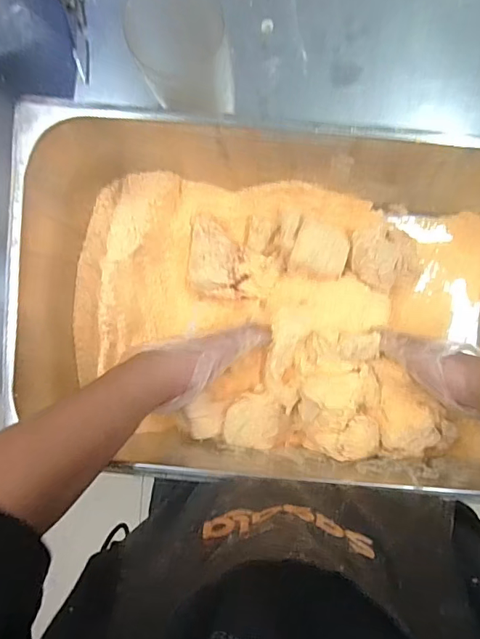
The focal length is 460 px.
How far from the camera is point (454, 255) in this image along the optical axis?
535mm

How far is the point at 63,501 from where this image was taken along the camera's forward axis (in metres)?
0.355

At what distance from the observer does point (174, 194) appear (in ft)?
1.764

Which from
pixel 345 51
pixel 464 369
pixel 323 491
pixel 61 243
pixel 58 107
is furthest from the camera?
pixel 345 51

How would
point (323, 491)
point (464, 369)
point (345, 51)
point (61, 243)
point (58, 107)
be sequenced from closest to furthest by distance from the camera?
1. point (323, 491)
2. point (464, 369)
3. point (58, 107)
4. point (61, 243)
5. point (345, 51)

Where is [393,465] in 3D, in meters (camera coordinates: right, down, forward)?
(0.154, 0.147, 0.433)

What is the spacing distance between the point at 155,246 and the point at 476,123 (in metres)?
0.404

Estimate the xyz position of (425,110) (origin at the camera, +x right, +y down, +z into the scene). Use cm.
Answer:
(22.1, -24.5, 54.7)

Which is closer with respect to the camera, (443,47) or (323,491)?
(323,491)

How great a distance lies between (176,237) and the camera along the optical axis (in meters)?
0.546

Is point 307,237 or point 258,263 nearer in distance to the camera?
point 307,237

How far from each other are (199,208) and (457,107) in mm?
327

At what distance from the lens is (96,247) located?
529 millimetres

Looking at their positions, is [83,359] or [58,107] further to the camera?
[83,359]

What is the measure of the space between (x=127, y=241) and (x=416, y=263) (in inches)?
12.89

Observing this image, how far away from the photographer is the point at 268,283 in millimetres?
517

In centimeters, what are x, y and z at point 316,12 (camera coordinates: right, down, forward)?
(9.2, -35.4, 56.7)

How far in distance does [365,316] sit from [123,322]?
267mm

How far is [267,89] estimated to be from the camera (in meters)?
0.568

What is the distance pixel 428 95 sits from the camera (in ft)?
1.794

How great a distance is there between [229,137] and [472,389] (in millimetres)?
319

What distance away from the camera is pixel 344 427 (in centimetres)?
43.2

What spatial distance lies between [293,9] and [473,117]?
0.810 feet
